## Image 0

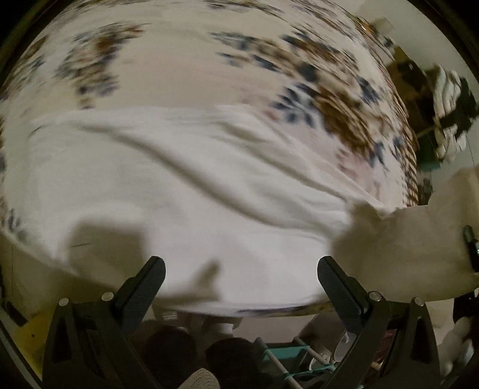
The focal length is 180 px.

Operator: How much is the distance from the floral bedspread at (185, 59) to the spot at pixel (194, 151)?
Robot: It comes to 16.3cm.
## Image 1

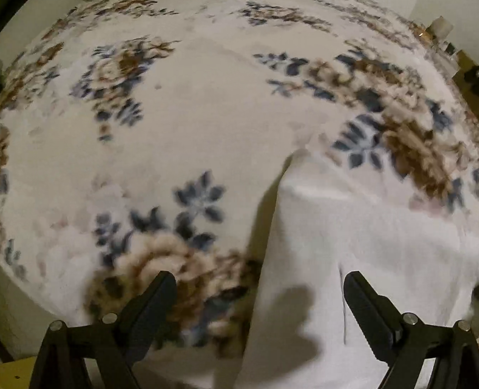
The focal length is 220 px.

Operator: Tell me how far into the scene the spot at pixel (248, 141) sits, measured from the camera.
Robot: Depth: 23.2cm.
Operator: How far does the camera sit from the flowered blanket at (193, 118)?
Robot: Somewhere near 23.8cm.
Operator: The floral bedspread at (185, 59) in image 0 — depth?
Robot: It's 21.3cm away.
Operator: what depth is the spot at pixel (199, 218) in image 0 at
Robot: I'd estimate 21.0cm.
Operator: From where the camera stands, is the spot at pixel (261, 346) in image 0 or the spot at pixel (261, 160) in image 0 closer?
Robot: The spot at pixel (261, 160) in image 0.
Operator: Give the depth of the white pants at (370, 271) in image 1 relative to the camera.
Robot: 15.5cm or so.
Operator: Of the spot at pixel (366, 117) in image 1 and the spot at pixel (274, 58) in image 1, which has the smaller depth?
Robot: The spot at pixel (366, 117) in image 1 is closer.
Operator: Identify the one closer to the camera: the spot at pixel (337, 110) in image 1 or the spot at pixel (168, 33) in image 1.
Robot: The spot at pixel (337, 110) in image 1 is closest.
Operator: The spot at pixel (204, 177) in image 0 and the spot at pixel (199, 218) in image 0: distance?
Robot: Roughly 4.7cm in a straight line.
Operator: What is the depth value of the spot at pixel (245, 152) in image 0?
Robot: That's 21.9cm.
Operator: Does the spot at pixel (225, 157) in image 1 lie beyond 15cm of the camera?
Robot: yes
